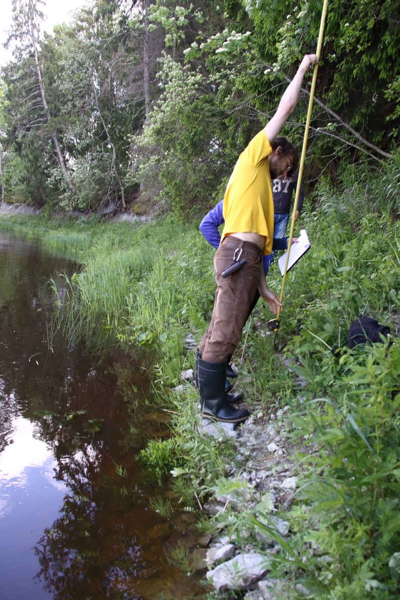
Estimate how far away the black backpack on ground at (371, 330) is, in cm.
286.9
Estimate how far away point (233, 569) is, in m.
1.97
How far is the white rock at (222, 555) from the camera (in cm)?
216.2
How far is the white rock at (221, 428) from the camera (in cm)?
313.1
